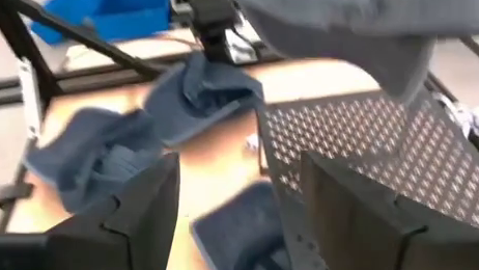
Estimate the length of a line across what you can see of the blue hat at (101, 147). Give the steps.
Real size ≈ 18.4 cm
Edges: (52, 185), (146, 114)
Apparent size = sqrt((146 - 52)^2 + (185 - 114)^2) = 118 px
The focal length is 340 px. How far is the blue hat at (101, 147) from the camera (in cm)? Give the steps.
Distance from the camera = focal length * real size / apparent size = 340 * 18.4 / 118 = 53.0 cm
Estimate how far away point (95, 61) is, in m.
0.785
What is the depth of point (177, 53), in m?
0.773
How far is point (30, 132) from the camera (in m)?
0.652
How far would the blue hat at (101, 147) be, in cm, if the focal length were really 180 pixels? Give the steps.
Distance from the camera = focal length * real size / apparent size = 180 * 18.4 / 118 = 28.1 cm
